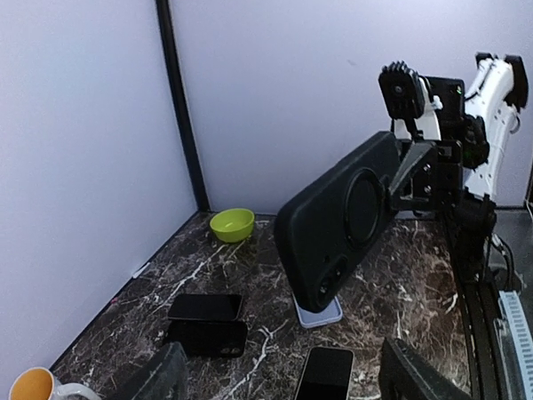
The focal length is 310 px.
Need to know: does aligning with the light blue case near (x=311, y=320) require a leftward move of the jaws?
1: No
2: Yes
1: No
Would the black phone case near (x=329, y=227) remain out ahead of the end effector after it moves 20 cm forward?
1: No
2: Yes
1: No
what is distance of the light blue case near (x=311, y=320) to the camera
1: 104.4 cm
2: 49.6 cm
2: 49.6 cm
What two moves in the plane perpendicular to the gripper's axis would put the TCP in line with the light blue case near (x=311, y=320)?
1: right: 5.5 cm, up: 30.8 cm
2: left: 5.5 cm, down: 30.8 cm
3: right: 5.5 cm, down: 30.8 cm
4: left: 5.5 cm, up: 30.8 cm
3: right: 5.5 cm, down: 30.8 cm
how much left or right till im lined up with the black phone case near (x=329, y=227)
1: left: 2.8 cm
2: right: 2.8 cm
2: right: 2.8 cm
